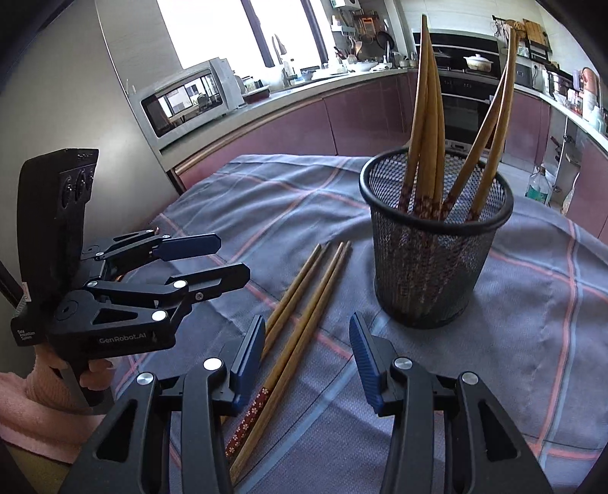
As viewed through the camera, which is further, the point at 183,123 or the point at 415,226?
the point at 183,123

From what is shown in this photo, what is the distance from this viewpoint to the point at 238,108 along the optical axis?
80.5 cm

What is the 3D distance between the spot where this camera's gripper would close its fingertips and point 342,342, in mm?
45

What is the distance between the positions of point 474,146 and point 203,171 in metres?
0.66

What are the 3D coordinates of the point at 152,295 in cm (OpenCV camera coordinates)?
(-8.1, 1.7, 10.5)

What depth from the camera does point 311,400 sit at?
0.448 feet

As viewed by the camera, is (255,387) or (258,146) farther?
(258,146)

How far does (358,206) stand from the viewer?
10.07 inches

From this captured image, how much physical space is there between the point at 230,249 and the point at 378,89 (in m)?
1.55

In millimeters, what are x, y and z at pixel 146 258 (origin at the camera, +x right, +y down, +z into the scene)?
(-127, -4, 156)

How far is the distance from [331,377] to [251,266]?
14.0 centimetres

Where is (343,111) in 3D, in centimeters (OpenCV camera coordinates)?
(19.3, -76.2, 98.2)

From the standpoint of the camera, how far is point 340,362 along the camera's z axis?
0.491 feet

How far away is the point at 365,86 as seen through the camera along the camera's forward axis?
1051 millimetres

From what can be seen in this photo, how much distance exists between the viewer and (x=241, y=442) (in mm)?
121

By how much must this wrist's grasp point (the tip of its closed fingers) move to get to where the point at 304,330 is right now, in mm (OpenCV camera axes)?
(-2, 14, 40)

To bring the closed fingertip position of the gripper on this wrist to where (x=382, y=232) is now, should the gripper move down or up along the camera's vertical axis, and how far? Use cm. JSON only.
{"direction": "up", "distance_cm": 5.3}

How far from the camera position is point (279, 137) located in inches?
29.67

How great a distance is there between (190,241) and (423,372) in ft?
0.60

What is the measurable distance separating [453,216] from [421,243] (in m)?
0.06

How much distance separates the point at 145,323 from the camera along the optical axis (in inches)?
3.37

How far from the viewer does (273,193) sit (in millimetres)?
324

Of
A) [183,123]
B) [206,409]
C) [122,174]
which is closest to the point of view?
[206,409]

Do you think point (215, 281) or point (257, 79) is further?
point (257, 79)

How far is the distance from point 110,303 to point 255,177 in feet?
1.08

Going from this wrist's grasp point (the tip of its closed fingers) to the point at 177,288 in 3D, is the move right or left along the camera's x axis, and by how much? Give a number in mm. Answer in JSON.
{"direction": "left", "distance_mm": 70}

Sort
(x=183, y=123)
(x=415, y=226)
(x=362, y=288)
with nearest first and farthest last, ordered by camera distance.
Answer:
1. (x=415, y=226)
2. (x=362, y=288)
3. (x=183, y=123)
